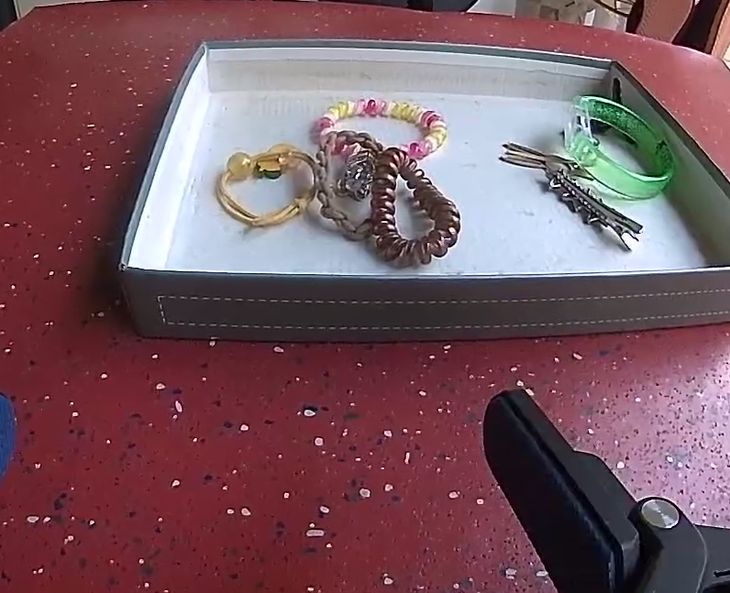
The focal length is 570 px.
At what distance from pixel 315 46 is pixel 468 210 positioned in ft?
0.50

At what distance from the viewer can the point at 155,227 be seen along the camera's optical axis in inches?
8.55

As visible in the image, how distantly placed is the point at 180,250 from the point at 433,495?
147mm

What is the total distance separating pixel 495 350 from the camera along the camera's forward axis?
8.56 inches

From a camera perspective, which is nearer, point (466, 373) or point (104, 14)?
point (466, 373)

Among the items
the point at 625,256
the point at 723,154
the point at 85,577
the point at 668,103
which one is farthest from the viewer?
the point at 668,103

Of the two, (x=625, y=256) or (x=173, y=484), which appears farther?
(x=625, y=256)

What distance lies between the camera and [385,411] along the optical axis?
19.5 cm

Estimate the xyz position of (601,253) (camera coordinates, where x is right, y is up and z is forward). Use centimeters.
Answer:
(11.5, 1.8, 25.6)

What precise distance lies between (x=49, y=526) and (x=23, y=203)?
0.597ft

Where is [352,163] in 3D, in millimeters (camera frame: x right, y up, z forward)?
(-5, 64, 270)

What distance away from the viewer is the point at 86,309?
0.692 feet

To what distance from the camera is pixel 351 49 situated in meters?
0.33

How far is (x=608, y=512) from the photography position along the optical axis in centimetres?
7.7

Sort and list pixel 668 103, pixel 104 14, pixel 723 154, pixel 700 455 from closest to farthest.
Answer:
pixel 700 455 → pixel 723 154 → pixel 668 103 → pixel 104 14

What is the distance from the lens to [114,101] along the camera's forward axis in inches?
13.14

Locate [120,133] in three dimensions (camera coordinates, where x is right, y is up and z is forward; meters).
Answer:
(-0.144, 0.097, 0.304)

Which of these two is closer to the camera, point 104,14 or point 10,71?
point 10,71

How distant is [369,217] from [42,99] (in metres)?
0.26

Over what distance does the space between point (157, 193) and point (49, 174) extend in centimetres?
10.2

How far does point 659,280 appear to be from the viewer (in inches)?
7.99

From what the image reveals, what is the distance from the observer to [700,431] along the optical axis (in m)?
0.20

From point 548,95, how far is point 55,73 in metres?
0.37
